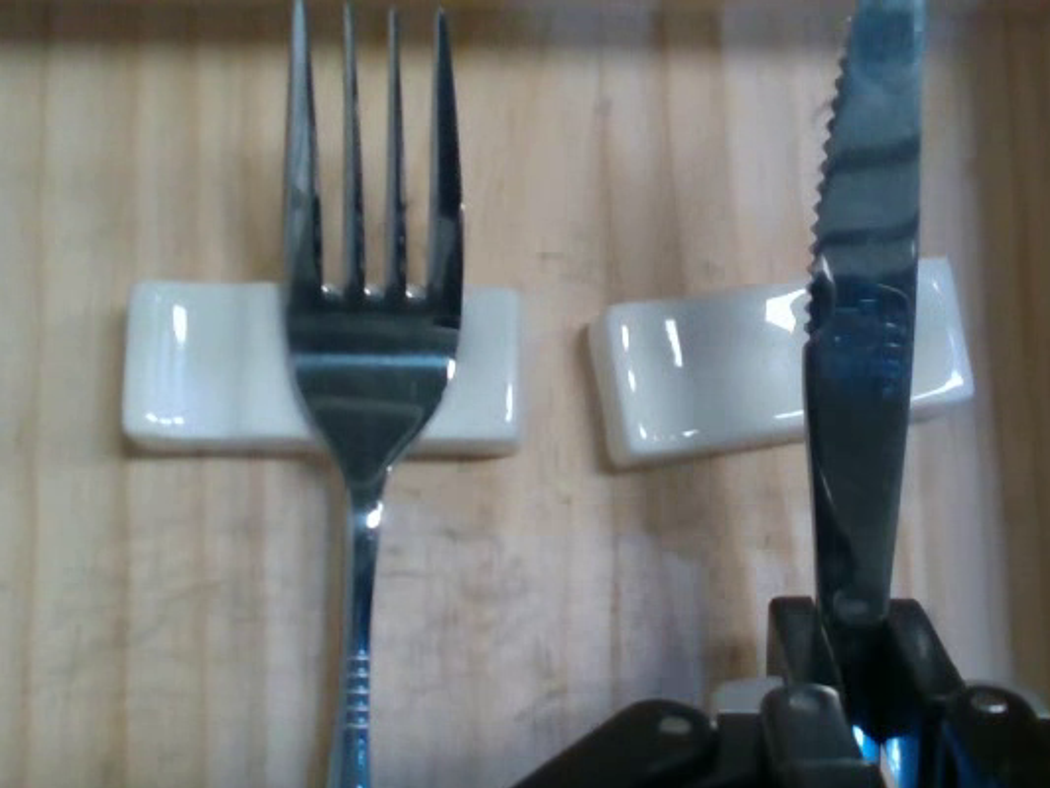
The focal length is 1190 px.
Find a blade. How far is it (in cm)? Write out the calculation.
Pixel: (859, 345)
Endpoints: (811, 310), (913, 316)
Span in pixels = sqrt((913 - 811)**2 + (316 - 310)**2) = 102 px
Real span ~ 1.4 cm
Depth = focal length * real span / span in pixels = 1190 * 1.4 / 102 = 16.3 cm
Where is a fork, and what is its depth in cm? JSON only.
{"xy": [369, 349], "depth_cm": 22.8}
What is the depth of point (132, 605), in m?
0.24
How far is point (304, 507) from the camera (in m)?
0.24
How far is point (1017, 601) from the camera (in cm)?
25.9
